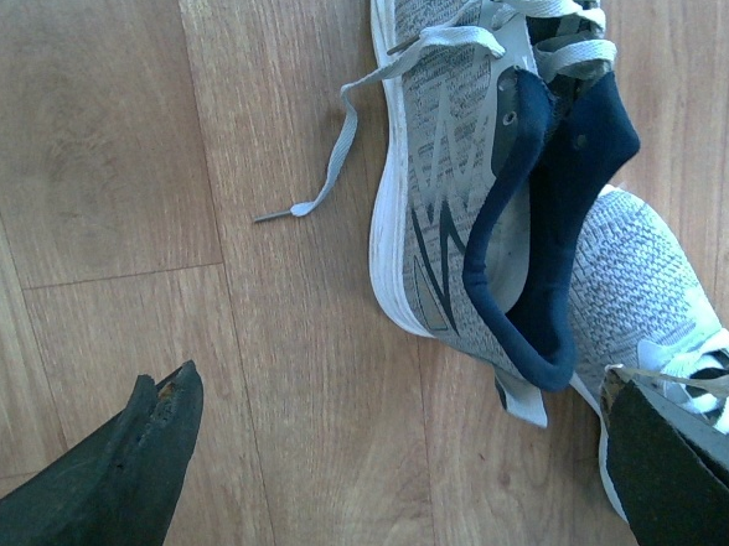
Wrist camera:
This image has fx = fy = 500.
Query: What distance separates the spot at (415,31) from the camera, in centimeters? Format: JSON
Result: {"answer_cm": 21.6}
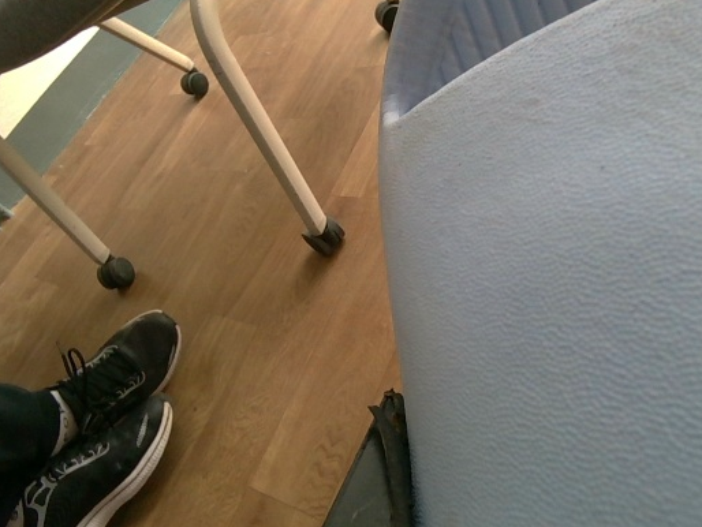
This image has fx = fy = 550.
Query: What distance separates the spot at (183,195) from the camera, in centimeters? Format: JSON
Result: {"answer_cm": 104.6}
